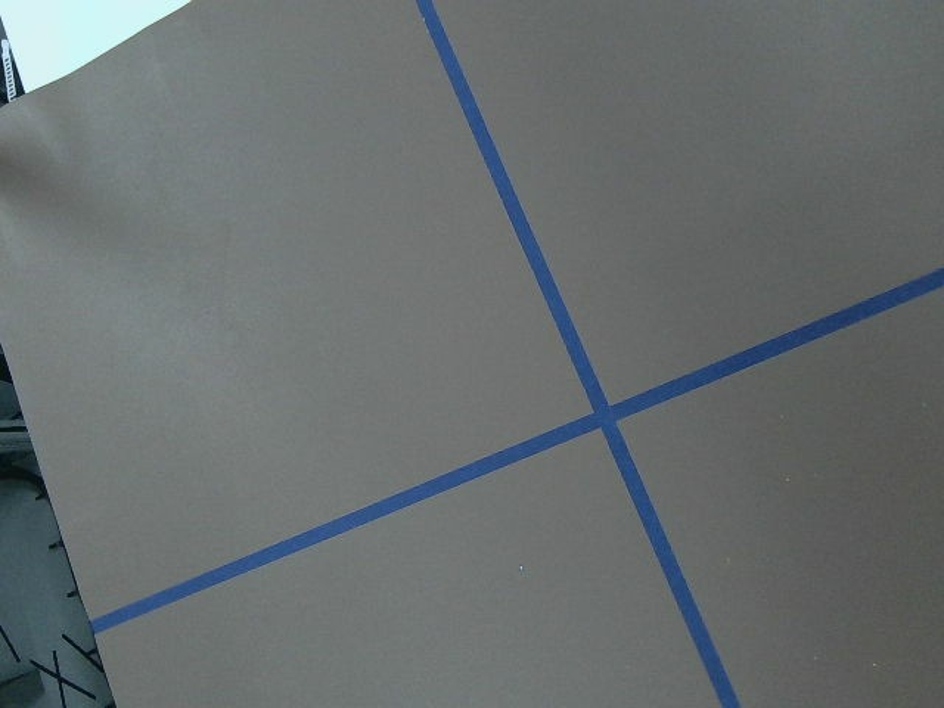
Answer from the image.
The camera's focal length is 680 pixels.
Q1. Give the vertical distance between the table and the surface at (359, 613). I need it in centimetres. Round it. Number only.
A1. 0

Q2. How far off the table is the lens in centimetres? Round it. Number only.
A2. 44

